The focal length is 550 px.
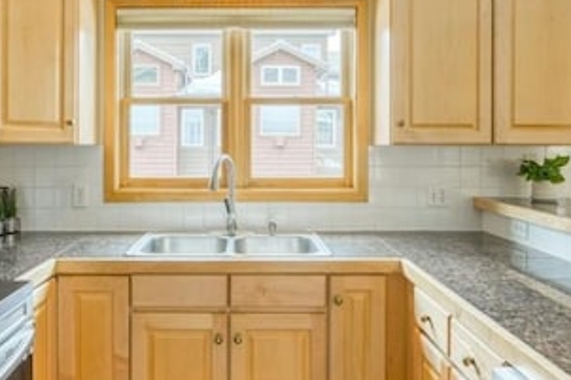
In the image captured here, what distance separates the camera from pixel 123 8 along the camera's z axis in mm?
2628

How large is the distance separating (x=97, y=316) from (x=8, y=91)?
3.11ft

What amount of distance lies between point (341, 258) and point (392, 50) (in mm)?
929

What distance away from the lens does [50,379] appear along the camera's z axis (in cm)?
206

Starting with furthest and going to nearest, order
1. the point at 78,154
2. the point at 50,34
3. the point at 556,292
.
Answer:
the point at 78,154
the point at 50,34
the point at 556,292

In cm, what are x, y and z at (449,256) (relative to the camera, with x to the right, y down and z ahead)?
(63, 25, 228)

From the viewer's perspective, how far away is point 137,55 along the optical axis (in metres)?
2.77

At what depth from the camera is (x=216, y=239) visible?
2.67 m

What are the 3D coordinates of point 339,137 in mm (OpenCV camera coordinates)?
(269, -281, 2894)

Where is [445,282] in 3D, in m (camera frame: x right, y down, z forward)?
(0.50, 0.29, 1.85)

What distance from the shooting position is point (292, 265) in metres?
2.18

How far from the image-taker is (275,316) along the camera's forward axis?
2195 millimetres

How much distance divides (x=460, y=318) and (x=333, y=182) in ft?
4.24

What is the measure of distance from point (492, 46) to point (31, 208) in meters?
2.27

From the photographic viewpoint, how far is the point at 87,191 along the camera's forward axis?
2.69m

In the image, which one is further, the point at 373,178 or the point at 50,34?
the point at 373,178

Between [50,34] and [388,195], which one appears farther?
[388,195]

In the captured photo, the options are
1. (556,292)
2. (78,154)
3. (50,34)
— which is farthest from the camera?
(78,154)

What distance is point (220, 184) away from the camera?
2.76 meters

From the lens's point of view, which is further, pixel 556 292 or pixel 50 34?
pixel 50 34

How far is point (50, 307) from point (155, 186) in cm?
91

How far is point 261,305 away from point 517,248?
3.62 ft

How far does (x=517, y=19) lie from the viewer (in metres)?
2.45
